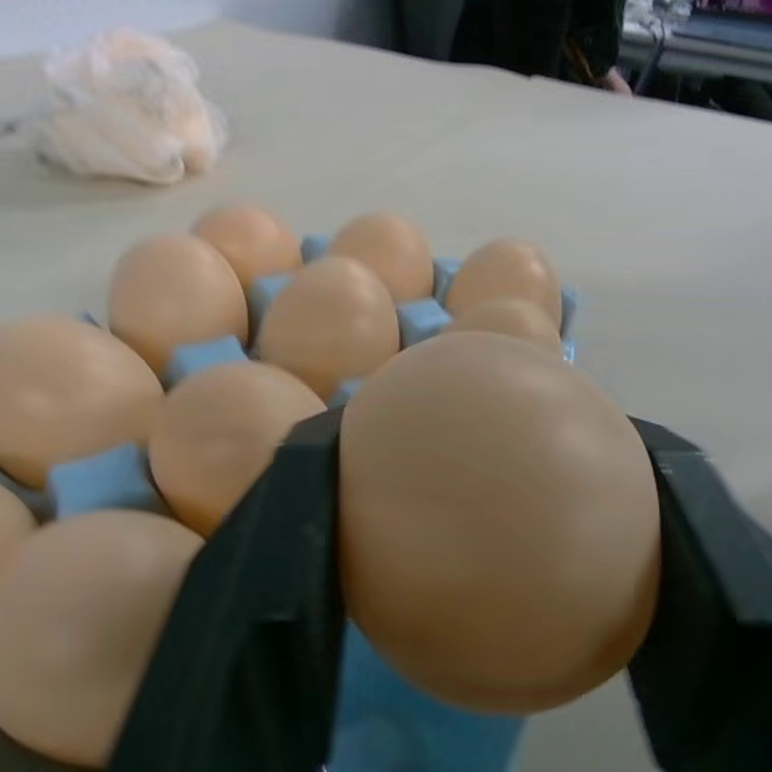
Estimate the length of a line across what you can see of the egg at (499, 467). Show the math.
Actual span ≈ 4.6 cm
Edge pixels: (499, 335), (499, 713)
Apparent span = 713 - 335 = 378 px
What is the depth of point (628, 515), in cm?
7.1
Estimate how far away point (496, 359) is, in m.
0.08
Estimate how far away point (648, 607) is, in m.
0.07
